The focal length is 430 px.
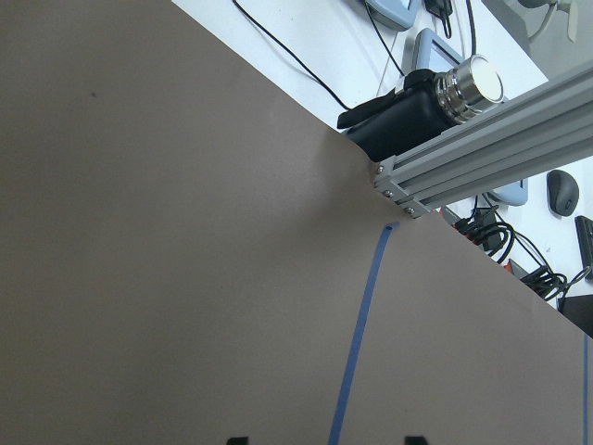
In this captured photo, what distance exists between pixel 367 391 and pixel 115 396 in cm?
20.7

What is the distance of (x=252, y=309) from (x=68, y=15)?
253 millimetres

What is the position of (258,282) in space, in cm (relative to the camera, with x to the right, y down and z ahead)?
(-3.1, 4.5, 34.1)

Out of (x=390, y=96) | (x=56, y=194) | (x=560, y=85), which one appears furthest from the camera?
(x=390, y=96)

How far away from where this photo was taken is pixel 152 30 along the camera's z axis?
0.344 metres

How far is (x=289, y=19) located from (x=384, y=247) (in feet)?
1.187

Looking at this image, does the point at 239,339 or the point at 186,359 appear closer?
the point at 186,359

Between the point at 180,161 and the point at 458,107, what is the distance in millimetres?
251

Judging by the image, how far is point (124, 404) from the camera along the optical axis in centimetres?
26.7

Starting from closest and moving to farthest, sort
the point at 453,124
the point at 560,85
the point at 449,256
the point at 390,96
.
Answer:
the point at 560,85
the point at 453,124
the point at 390,96
the point at 449,256

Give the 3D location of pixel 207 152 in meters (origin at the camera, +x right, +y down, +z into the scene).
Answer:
(-0.072, -0.058, 0.345)

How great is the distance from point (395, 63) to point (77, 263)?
0.590 meters

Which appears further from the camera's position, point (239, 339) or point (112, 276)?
point (239, 339)

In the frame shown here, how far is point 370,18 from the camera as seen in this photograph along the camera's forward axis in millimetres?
699

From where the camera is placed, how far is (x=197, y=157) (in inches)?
13.34

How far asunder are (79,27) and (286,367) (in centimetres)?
29.6

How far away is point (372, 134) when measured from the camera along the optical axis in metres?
0.456

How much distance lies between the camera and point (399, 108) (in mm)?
423

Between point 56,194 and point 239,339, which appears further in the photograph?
point 239,339

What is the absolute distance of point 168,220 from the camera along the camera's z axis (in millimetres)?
312

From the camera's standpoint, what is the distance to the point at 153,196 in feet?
1.019

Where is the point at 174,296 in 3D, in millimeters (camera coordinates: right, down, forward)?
(-86, 50, 302)

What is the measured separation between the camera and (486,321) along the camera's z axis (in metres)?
0.496
